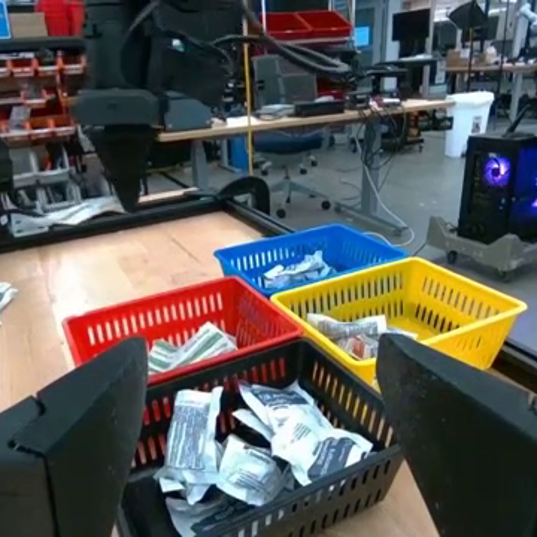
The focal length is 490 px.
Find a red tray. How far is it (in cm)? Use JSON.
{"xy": [328, 27], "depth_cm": 496.6}
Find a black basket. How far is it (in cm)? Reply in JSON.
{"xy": [309, 507], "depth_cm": 23.7}
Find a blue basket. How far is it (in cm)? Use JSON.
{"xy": [352, 252], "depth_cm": 50.4}
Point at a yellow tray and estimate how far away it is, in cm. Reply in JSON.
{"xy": [458, 313], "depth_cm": 38.8}
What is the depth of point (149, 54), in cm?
36.5
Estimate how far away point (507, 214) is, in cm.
220.0
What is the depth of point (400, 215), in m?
3.02
